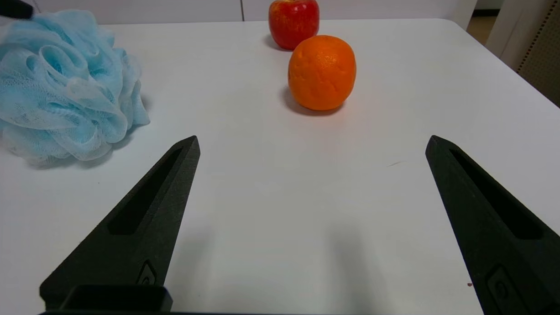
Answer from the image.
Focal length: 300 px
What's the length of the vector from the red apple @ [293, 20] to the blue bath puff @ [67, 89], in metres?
0.303 m
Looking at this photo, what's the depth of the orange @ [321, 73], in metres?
0.289 m
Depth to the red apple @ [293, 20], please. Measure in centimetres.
42.7 cm
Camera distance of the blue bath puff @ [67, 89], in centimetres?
24.0 cm
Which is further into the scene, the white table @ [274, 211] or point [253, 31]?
point [253, 31]
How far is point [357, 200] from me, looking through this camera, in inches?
9.4 in
